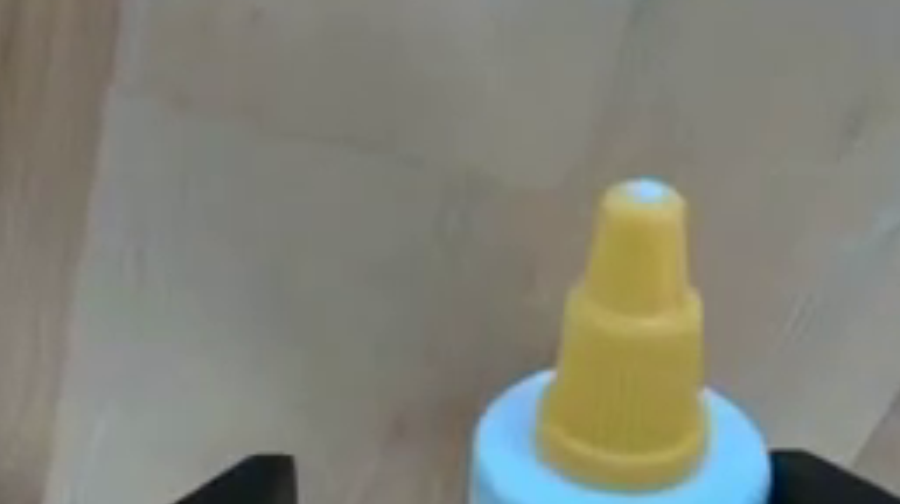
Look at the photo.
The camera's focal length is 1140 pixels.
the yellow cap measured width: 1.1 cm
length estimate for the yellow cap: 2.5 cm
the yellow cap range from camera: 9.4 cm
